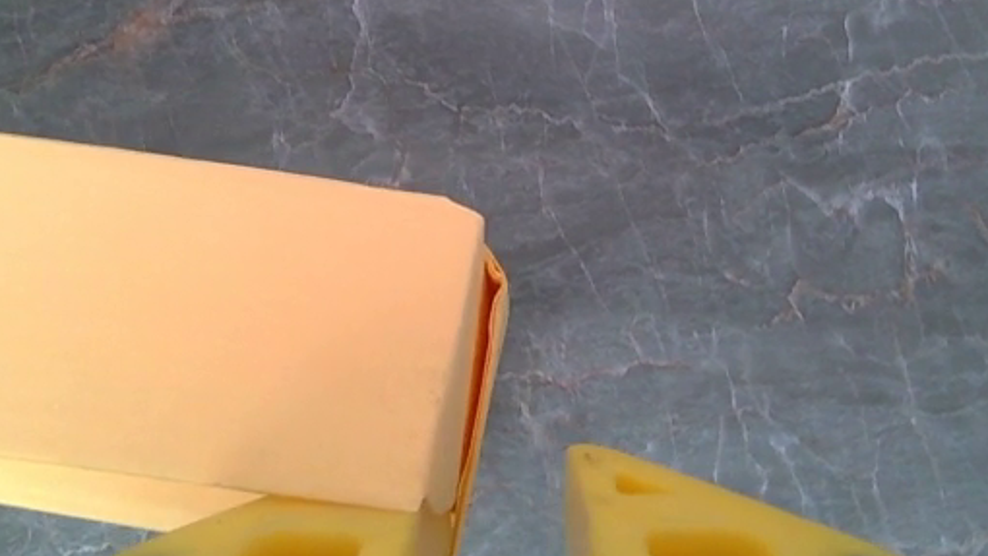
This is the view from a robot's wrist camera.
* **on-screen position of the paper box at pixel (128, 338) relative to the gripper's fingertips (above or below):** above
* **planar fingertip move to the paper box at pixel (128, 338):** left by 4 cm, up by 2 cm
